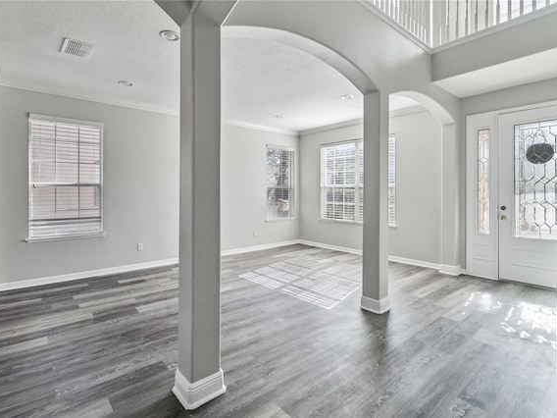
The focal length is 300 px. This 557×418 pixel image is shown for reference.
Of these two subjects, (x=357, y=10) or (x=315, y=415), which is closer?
(x=315, y=415)

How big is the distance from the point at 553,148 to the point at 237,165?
16.5 ft

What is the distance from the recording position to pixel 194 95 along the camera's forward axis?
1812mm

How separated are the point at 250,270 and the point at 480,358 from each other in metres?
3.36

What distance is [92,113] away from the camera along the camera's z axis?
4588 mm

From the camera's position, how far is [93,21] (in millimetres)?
2621

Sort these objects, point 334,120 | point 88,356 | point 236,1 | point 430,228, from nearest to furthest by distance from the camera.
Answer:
point 236,1, point 88,356, point 430,228, point 334,120

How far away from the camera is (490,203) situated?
14.5ft

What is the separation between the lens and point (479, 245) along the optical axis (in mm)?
4589

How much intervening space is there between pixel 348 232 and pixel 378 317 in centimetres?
351

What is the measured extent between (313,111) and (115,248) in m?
4.12

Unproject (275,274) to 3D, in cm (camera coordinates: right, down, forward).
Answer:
(-5, 103, 483)

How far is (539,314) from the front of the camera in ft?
10.5

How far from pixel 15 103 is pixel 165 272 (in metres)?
3.05

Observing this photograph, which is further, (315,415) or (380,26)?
(380,26)

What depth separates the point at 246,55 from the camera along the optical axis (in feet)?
10.9

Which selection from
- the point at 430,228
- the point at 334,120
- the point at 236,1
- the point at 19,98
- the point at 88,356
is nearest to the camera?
the point at 236,1

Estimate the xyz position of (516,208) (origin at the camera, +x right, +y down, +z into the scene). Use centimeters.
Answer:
(326, -1, 419)

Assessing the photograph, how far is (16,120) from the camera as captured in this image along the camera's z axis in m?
4.02

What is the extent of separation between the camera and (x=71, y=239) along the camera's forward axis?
4.43 m

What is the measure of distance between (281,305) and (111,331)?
5.71 feet

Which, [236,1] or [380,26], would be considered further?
[380,26]

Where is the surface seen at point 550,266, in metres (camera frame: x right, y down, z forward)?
(3.52, 0.74, 3.96)
